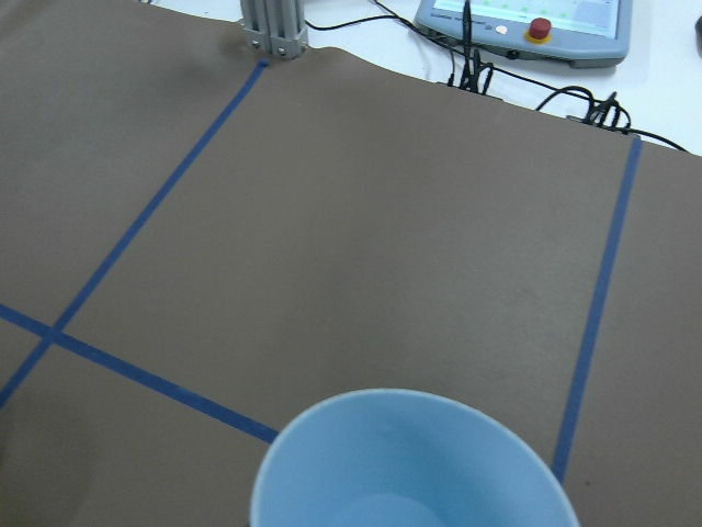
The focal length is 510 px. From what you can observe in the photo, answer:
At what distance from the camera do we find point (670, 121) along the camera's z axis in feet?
2.145

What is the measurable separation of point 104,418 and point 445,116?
414mm

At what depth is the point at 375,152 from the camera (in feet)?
1.643

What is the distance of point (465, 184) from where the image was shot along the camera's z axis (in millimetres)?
477

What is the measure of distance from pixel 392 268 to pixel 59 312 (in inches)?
10.89

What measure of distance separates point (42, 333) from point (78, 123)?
9.43 inches

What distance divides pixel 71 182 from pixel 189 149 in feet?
0.375

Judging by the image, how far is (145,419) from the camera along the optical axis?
0.368m

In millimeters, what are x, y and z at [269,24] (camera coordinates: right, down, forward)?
(-88, -253, 540)

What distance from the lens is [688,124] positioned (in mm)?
650

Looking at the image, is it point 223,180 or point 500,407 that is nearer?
point 500,407

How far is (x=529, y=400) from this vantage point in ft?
1.221

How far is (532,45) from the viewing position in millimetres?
688

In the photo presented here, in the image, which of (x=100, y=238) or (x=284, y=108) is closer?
(x=100, y=238)

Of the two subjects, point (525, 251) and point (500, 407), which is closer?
point (500, 407)

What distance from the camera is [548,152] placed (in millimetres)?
498

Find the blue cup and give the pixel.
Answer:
[412, 461]

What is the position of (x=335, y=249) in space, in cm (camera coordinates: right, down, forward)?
(-1.4, -1.0, 44.2)
